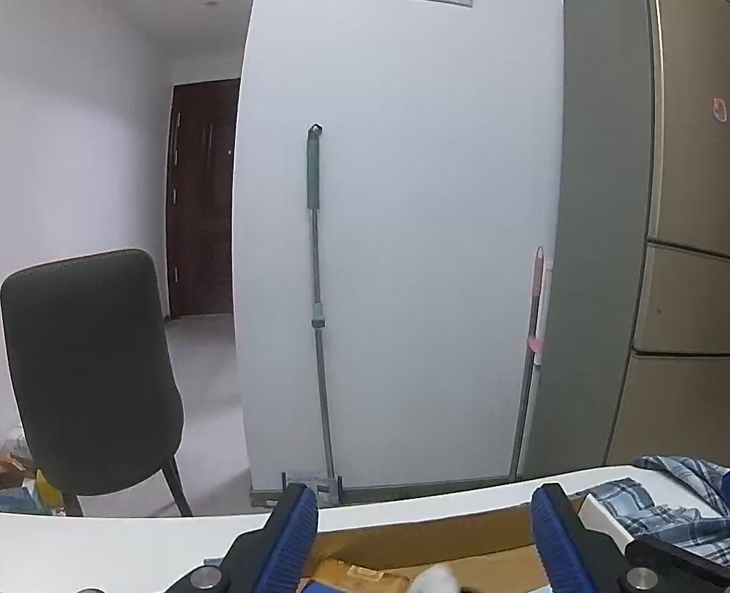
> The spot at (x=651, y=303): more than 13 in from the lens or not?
yes
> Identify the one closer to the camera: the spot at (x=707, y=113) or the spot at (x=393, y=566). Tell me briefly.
The spot at (x=393, y=566), by the look of it.
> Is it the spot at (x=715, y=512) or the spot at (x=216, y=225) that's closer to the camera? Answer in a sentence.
It looks like the spot at (x=715, y=512) is nearer.
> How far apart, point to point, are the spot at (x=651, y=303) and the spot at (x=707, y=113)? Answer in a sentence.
They're about 19.3 in apart.
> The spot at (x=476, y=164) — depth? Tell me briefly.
48.4 in, roughly.
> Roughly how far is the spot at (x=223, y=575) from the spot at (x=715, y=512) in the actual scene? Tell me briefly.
About 17.1 in, straight-line.
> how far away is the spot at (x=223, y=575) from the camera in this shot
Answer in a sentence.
The spot at (x=223, y=575) sits about 2.9 in away.
